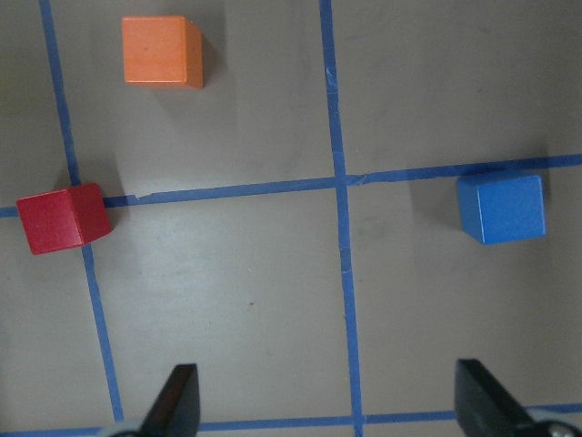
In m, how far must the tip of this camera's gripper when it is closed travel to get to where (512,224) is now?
0.237

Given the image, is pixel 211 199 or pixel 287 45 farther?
pixel 211 199

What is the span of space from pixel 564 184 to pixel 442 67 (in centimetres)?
14.9

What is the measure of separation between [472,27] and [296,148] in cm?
17.8

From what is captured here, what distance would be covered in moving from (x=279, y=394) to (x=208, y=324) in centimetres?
10.1

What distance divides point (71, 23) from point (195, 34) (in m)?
0.118

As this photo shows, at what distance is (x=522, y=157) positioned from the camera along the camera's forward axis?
36.7 cm

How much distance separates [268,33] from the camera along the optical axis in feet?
1.177

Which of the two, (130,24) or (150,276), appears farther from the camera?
(150,276)

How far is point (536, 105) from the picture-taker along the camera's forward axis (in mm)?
358

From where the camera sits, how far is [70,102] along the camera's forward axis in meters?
0.379

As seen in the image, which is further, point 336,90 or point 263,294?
point 263,294

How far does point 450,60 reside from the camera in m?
0.355

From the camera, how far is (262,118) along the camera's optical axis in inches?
14.66

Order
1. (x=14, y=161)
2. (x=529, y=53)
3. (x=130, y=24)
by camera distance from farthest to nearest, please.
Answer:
(x=14, y=161) → (x=529, y=53) → (x=130, y=24)

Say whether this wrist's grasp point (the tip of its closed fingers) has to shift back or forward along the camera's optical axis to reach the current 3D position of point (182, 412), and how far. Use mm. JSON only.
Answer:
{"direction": "back", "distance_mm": 35}

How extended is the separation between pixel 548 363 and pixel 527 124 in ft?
0.749

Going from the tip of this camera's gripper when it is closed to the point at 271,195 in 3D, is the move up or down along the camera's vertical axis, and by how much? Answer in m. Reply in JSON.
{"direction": "up", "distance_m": 0.079}

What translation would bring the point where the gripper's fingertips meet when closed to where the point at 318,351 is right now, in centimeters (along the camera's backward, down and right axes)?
(-25.2, 7.3, 1.1)

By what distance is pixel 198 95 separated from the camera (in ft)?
1.219

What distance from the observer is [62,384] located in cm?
43.3

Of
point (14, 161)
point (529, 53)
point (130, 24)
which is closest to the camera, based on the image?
point (130, 24)

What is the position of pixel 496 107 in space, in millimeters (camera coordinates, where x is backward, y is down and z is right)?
(-360, -92, 172)

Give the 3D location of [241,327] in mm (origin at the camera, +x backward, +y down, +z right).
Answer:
(-411, 109, -54)

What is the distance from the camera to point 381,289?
15.59 inches

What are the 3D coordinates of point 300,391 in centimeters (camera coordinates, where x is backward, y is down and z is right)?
(-42.0, 17.6, 0.4)

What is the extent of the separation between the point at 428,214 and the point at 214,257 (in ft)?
0.665
